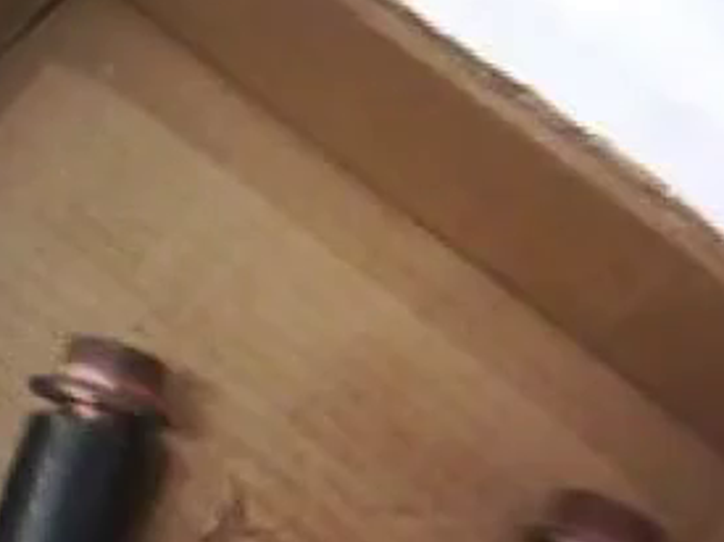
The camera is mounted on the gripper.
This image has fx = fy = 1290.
What is the distance between the camera and point (651, 98), in mm? Answer in JSON.

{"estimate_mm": 217}

How far from the camera would you say the cardboard box at (354, 30) is, in mm? Answer in JSON.

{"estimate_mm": 176}

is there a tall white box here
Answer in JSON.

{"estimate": false}

